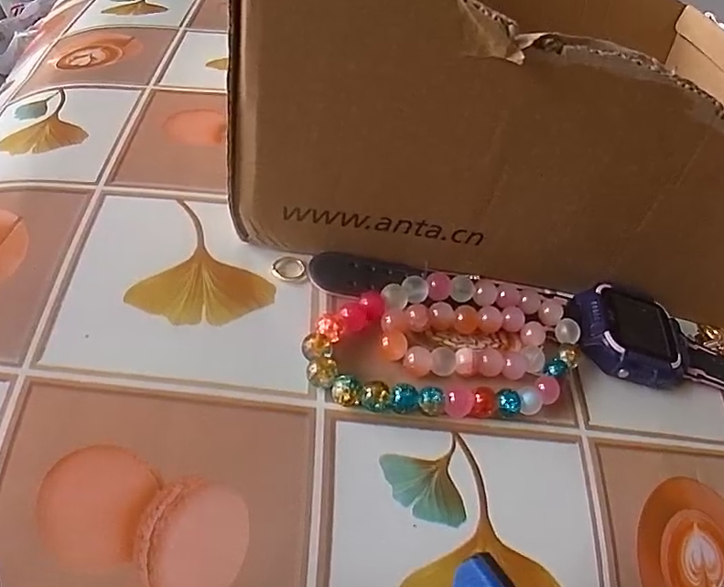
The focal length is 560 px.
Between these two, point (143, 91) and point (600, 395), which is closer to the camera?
point (600, 395)

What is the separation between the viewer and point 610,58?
15.3 cm

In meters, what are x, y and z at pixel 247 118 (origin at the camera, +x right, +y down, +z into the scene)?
(-0.033, -0.057, 0.172)

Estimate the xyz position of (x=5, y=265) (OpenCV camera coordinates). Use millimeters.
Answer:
(-135, -16, 186)

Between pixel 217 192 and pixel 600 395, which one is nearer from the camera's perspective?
pixel 600 395

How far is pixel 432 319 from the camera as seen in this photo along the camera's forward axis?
0.663ft

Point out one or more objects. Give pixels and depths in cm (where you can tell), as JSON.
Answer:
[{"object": "small gold ring", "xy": [293, 268]}, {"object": "purple smartwatch", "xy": [636, 332], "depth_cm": 21.1}, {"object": "torn cardboard box", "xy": [494, 158], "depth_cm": 18.5}]

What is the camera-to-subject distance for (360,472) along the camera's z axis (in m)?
0.16

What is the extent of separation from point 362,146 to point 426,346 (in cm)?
7.2

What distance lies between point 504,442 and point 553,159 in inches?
3.80

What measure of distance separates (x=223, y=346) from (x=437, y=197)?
9.1 cm

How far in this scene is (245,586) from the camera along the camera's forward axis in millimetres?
131

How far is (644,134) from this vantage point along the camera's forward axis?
173 mm

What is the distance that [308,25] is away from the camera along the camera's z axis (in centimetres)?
14.8

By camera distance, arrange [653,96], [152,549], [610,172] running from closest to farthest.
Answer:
[152,549] < [653,96] < [610,172]

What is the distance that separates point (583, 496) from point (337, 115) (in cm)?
14.6

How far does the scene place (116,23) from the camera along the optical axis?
0.36 m

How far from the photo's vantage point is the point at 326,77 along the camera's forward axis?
0.16 metres
